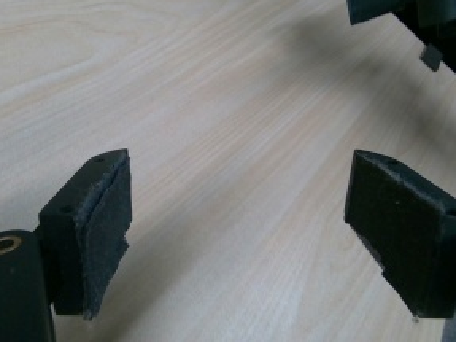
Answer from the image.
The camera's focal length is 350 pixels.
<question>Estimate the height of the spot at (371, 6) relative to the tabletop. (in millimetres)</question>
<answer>54</answer>
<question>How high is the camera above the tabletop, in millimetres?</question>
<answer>136</answer>
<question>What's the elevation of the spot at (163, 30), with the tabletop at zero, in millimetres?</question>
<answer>0</answer>
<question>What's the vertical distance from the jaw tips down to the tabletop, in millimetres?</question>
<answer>49</answer>
